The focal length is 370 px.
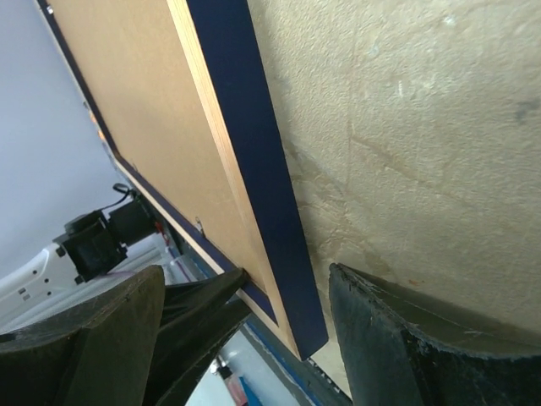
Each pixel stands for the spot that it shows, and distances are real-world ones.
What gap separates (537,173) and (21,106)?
2.648 ft

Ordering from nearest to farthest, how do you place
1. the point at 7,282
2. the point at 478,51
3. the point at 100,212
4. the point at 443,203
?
the point at 478,51 → the point at 443,203 → the point at 7,282 → the point at 100,212

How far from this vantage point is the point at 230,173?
14.2 cm

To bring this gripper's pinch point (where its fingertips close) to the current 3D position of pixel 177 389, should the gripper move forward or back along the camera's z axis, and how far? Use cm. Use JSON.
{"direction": "forward", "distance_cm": 4.6}

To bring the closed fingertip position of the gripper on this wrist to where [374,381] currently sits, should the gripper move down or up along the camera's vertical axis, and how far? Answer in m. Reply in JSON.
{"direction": "down", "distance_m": 0.017}

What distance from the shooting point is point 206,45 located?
11.2 centimetres

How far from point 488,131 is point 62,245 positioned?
20.87 inches

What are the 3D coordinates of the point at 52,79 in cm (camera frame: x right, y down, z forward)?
(-41.6, -23.7, 67.6)

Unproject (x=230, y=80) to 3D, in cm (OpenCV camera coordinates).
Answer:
(-1.3, -4.0, 11.9)

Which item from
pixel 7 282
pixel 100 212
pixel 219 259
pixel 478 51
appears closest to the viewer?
pixel 478 51

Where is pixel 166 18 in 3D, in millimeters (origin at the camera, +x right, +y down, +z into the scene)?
(-48, -84, 164)

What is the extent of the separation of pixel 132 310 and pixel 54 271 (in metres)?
0.454

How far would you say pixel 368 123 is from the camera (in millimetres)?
96

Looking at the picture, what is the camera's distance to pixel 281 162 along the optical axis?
0.458 ft

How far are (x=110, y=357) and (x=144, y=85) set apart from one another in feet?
0.654

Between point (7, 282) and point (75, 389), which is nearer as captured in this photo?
point (75, 389)

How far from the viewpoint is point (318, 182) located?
13.0 centimetres

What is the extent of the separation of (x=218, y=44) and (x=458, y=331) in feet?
0.331

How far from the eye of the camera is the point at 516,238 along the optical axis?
0.253 feet

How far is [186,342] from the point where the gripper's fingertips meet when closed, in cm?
8.3

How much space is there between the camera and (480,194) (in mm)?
79

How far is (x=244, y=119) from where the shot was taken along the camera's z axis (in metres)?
0.126

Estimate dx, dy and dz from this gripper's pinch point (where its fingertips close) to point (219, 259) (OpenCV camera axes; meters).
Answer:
(-0.027, 0.012, 0.115)

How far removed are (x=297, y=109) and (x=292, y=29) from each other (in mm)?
25

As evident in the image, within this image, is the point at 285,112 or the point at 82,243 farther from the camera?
the point at 82,243

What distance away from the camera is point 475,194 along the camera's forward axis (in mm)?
80
